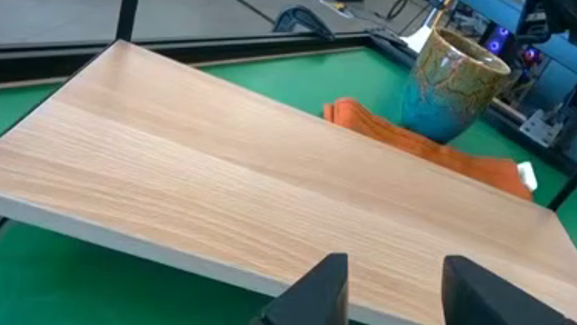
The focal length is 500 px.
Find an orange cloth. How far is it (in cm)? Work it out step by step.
Pixel: (493, 170)
Edge pixels: (328, 104), (523, 182)
Span in pixels = sqrt((523 - 328)^2 + (182 - 104)^2) = 210 px
Physical span: about 24.3 cm
Distance from the camera = focal length * physical span / span in pixels = 500 * 24.3 / 210 = 57.9 cm
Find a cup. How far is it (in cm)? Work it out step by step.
Pixel: (459, 74)
Edge pixels: (412, 70), (484, 109)
Span in pixels = sqrt((484 - 412)^2 + (109 - 70)^2) = 82 px
Physical span: about 10.2 cm
Distance from the camera = focal length * physical span / span in pixels = 500 * 10.2 / 82 = 62.2 cm
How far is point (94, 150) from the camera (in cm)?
28.5
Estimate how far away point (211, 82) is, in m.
0.401
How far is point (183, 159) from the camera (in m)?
0.312
